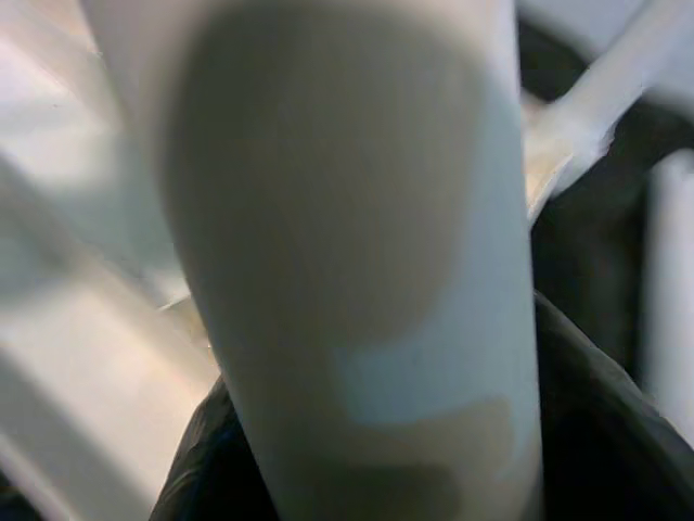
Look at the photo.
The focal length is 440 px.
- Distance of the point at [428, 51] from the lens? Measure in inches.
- Depth: 1.9 in.
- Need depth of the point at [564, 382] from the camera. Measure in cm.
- 6.1 cm or so.
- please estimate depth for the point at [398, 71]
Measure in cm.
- Somewhere near 4.8 cm.
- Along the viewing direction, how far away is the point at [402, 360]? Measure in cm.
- That's 5.5 cm.
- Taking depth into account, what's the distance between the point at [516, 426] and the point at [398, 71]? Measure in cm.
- Close to 4.6 cm.
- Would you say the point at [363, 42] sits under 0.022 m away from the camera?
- no
